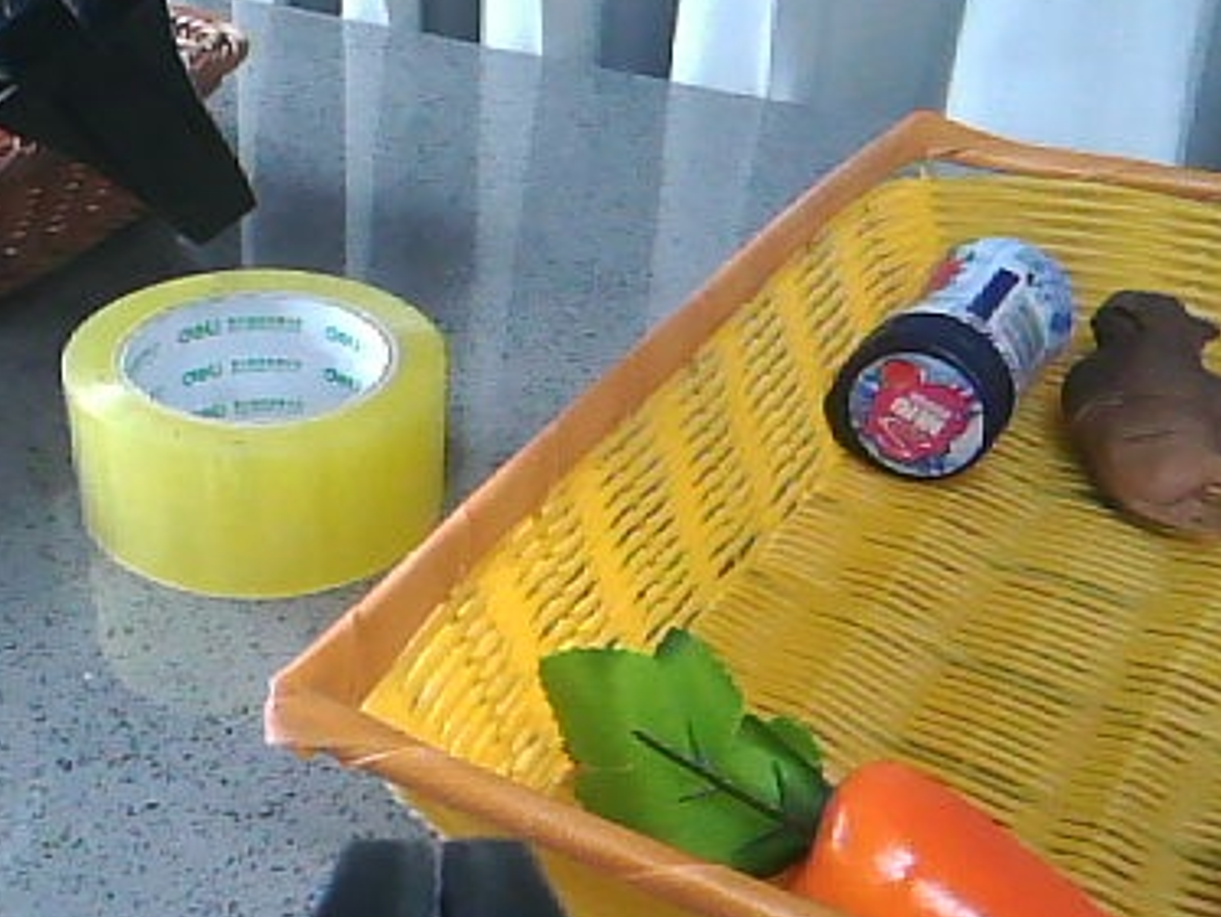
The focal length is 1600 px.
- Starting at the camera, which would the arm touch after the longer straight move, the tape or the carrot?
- The tape.
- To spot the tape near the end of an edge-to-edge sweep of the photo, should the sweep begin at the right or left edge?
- Right.
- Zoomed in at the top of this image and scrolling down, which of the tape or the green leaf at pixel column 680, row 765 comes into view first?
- The tape.
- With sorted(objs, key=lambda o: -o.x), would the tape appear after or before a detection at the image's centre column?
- After.
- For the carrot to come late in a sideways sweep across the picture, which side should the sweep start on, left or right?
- Left.
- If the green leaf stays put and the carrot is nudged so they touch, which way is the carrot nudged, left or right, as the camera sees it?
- Left.
